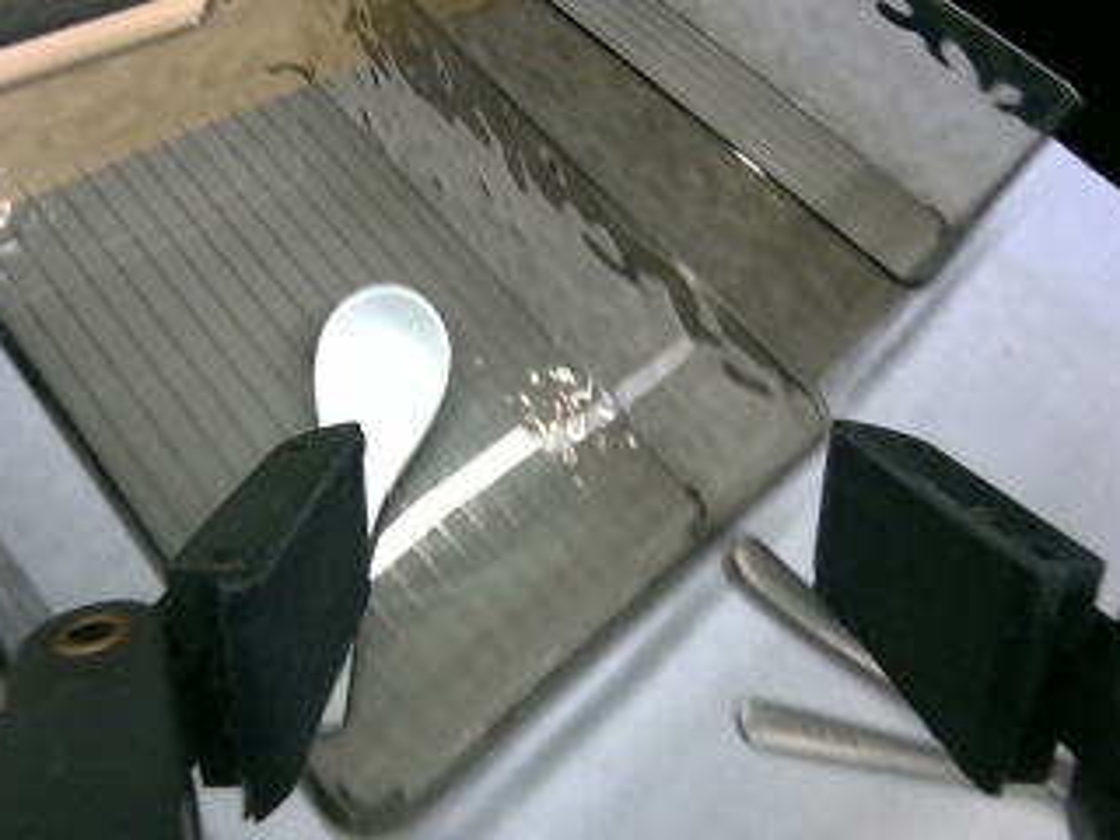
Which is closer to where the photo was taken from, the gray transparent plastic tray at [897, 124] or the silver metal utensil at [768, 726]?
the silver metal utensil

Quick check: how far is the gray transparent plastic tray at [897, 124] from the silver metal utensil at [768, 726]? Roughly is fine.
28 centimetres

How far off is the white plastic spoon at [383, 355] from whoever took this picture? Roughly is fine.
25 centimetres

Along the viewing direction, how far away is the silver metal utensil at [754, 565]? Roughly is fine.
26 centimetres

